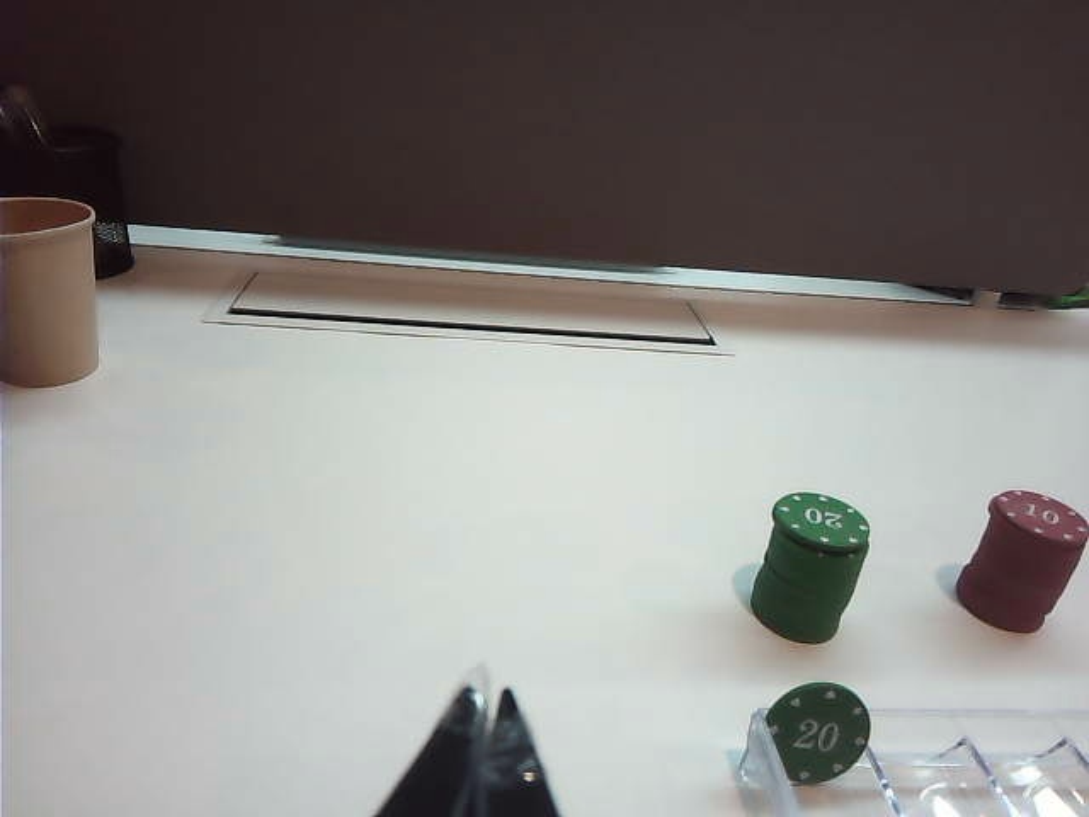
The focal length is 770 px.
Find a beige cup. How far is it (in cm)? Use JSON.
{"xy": [46, 290], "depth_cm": 42.1}
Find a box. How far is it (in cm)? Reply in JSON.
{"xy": [952, 775], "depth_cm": 28.3}
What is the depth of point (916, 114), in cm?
66.0
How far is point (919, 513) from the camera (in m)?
0.435
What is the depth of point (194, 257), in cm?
66.3
